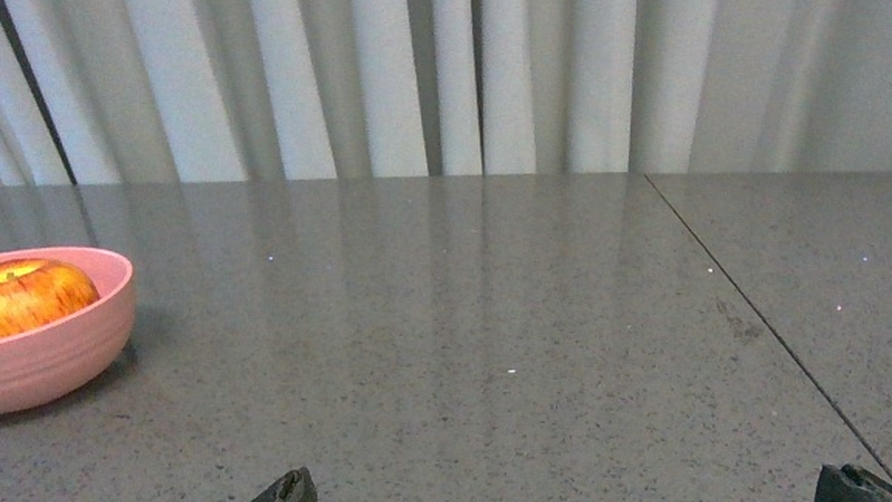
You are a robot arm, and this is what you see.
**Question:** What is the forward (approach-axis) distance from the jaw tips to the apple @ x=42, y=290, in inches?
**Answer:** 8.9 inches

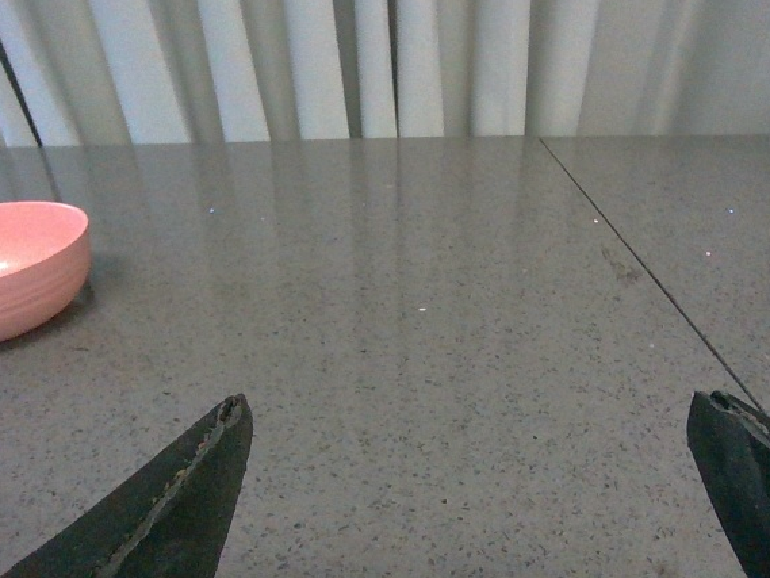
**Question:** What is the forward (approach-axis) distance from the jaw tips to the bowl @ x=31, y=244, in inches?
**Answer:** 10.9 inches

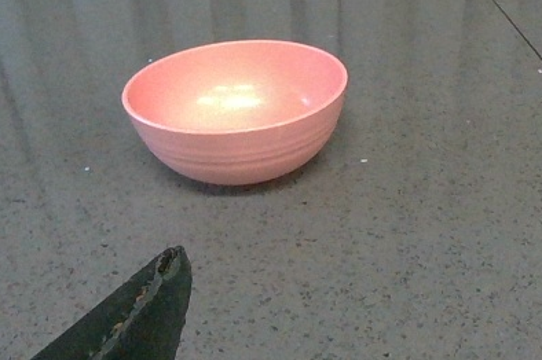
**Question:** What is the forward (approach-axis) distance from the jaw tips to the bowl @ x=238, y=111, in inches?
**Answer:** 11.2 inches

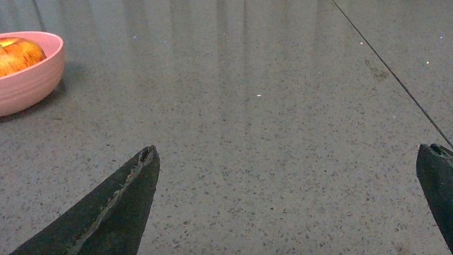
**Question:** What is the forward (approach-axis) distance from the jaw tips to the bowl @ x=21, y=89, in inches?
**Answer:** 7.4 inches

